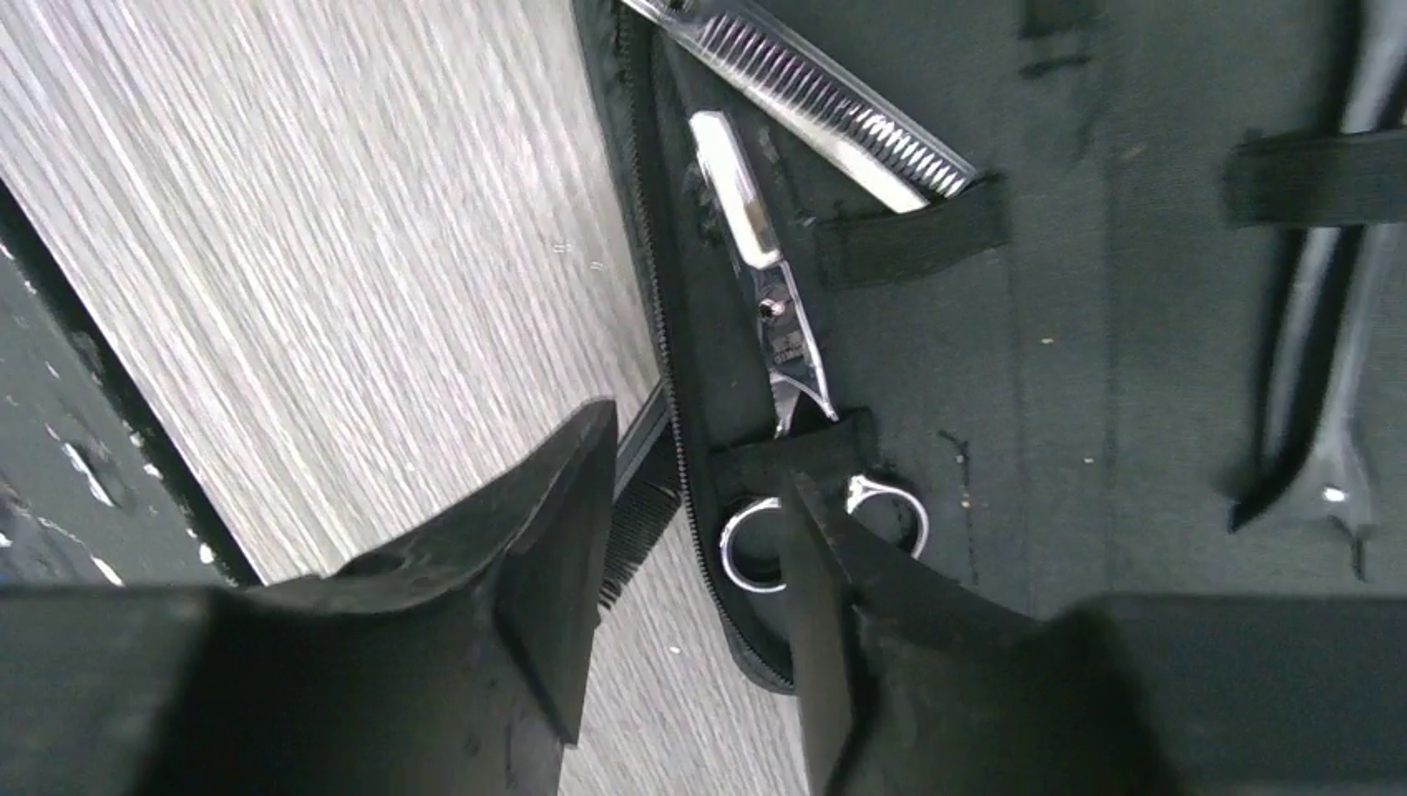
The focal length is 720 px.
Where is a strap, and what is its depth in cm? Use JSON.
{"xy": [881, 249], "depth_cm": 16.5}
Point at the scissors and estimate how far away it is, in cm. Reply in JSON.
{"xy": [759, 264], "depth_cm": 16.3}
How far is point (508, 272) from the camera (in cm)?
17.2
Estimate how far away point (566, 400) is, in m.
0.184
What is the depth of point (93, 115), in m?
0.159
